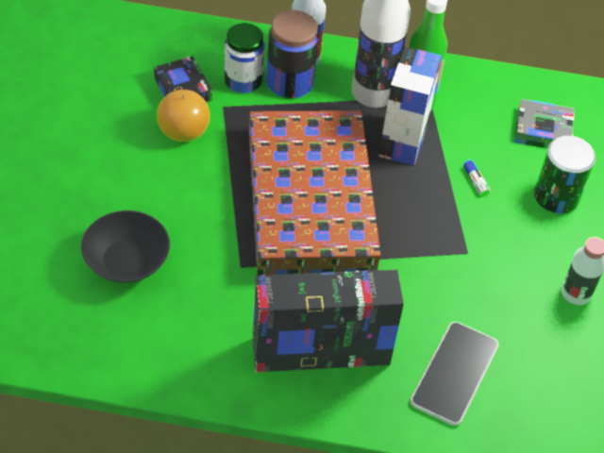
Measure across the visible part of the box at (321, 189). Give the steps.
Real size ≈ 18.2 cm
Endpoints: (253, 194), (371, 187)
Size in the image = √((371 - 253)² + (194 - 187)²) = 118 px
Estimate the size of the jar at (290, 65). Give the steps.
Real size ≈ 14.7 cm
Endpoints: (287, 97), (296, 10)
Size in the image = √((296 - 287)² + (97 - 10)²) = 87 px
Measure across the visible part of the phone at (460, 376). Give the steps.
Real size ≈ 7.6 cm
Endpoints: (430, 361), (478, 385)
Size in the image = √((478 - 430)² + (385 - 361)²) = 54 px
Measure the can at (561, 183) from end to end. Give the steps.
Real size ≈ 12.3 cm
Endpoints: (552, 211), (577, 138)
Size in the image = √((577 - 552)² + (211 - 138)²) = 77 px
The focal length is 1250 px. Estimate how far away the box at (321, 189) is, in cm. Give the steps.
Distance = focal length · real size / size in the image = 1250 · 18.2 / 118 = 192.8 cm
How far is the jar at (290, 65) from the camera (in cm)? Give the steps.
Distance = focal length · real size / size in the image = 1250 · 14.7 / 87 = 211.2 cm
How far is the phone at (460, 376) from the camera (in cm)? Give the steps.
Distance = focal length · real size / size in the image = 1250 · 7.6 / 54 = 175.9 cm
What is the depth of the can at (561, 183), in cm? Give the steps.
Distance = focal length · real size / size in the image = 1250 · 12.3 / 77 = 199.7 cm
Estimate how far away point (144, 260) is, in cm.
187.9
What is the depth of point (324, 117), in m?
2.017
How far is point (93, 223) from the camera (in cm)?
187.3
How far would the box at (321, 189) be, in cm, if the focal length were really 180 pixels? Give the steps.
Distance = focal length · real size / size in the image = 180 · 18.2 / 118 = 27.8 cm
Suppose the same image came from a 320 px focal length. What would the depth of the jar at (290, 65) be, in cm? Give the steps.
Distance = focal length · real size / size in the image = 320 · 14.7 / 87 = 54.1 cm
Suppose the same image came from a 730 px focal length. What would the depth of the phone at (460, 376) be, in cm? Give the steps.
Distance = focal length · real size / size in the image = 730 · 7.6 / 54 = 102.7 cm
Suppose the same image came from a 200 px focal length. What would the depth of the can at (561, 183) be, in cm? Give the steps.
Distance = focal length · real size / size in the image = 200 · 12.3 / 77 = 31.9 cm
